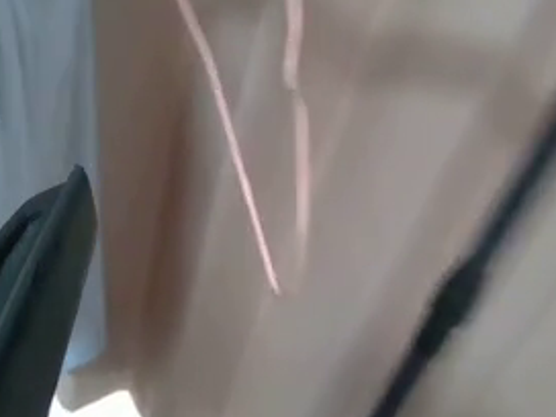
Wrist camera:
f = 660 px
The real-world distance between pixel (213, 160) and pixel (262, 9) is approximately 20 cm.
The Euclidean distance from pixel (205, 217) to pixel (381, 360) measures 35 cm.
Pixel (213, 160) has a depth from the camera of 79 cm.
